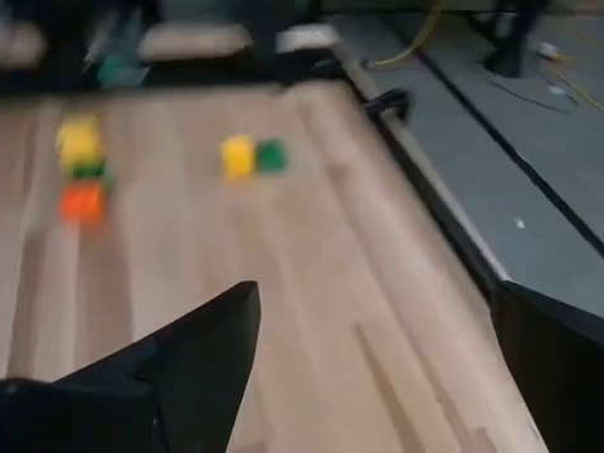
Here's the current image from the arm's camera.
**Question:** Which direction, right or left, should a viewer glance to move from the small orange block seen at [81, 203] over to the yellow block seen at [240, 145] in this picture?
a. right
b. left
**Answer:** a

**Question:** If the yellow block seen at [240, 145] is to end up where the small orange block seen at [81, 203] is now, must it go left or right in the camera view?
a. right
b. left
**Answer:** b

